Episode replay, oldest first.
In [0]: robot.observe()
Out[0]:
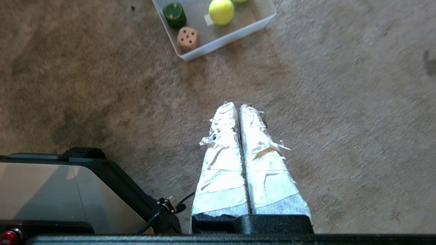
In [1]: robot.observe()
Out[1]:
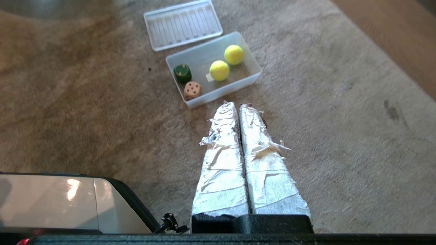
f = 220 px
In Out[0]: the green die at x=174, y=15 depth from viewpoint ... 21.8 inches.
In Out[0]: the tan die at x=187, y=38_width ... 2.2 inches.
